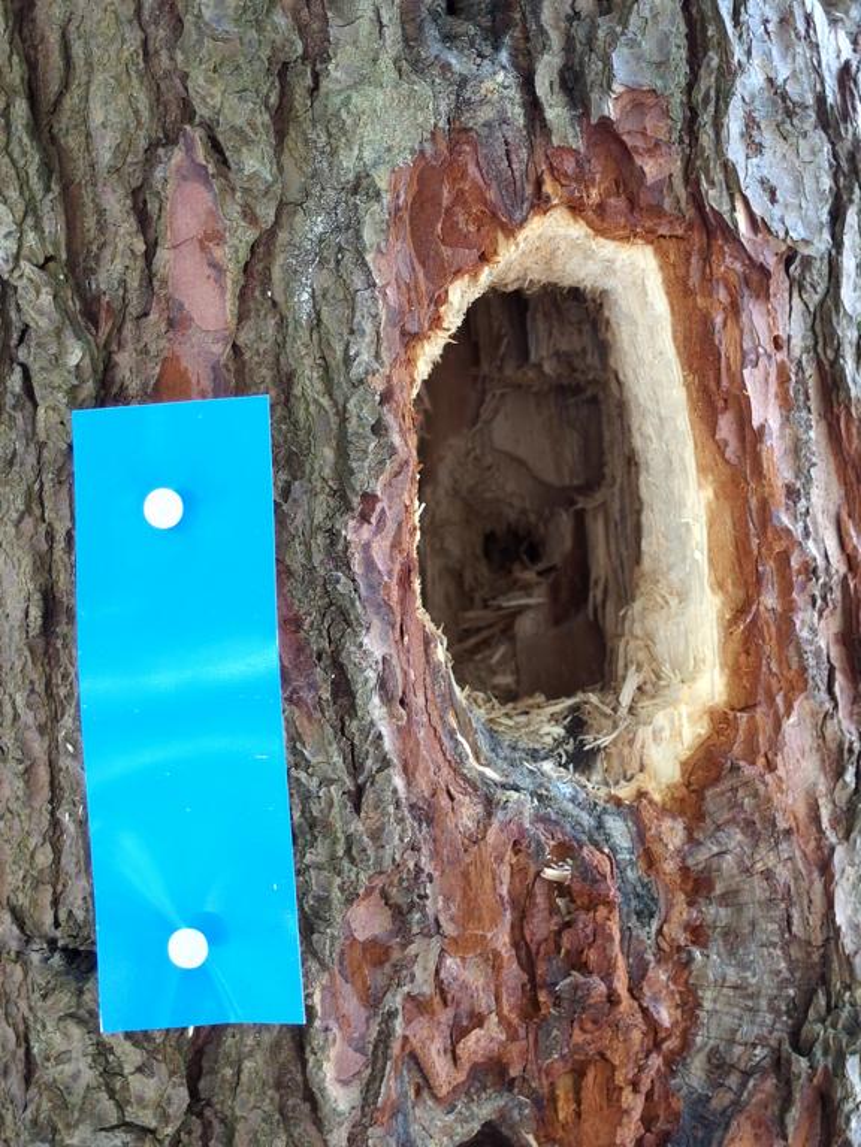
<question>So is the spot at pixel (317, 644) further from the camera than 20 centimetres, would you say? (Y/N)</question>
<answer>Y</answer>
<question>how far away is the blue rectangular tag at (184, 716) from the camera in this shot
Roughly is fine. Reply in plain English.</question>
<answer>The z-distance from the camera to the blue rectangular tag at (184, 716) is 35 centimetres.</answer>
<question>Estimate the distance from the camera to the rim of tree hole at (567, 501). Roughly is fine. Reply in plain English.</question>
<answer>The range from the camera to the rim of tree hole at (567, 501) is 48 centimetres.</answer>
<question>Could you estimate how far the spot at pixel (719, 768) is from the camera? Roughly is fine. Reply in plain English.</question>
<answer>The estimated depth of the spot at pixel (719, 768) from the camera is 38 centimetres.</answer>
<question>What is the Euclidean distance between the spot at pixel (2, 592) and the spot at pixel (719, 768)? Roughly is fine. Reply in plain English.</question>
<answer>In the real scene, the spot at pixel (2, 592) and the spot at pixel (719, 768) are separated by 17 centimetres, point to point.</answer>
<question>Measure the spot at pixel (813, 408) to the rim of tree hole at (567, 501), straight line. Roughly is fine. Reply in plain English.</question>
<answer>The spot at pixel (813, 408) and the rim of tree hole at (567, 501) sit about 11 centimetres from each other.</answer>
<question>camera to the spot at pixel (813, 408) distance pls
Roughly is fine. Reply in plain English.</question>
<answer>In camera coordinates, the spot at pixel (813, 408) has a depth of 39 centimetres.</answer>
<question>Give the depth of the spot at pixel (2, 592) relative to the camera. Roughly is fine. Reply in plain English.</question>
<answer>The z-distance from the camera to the spot at pixel (2, 592) is 36 centimetres.</answer>
